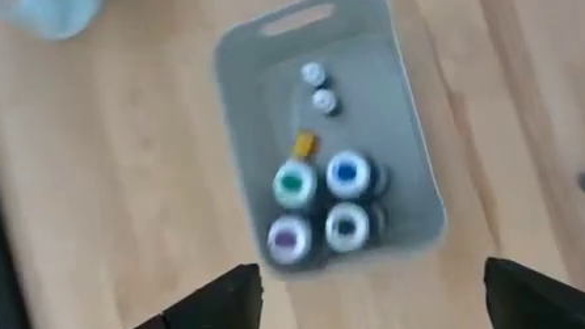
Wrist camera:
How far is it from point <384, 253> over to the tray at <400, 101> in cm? ~13cm
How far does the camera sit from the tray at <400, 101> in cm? ~36cm
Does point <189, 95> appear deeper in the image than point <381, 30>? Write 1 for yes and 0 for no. 1
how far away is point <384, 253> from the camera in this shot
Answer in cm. ~33cm
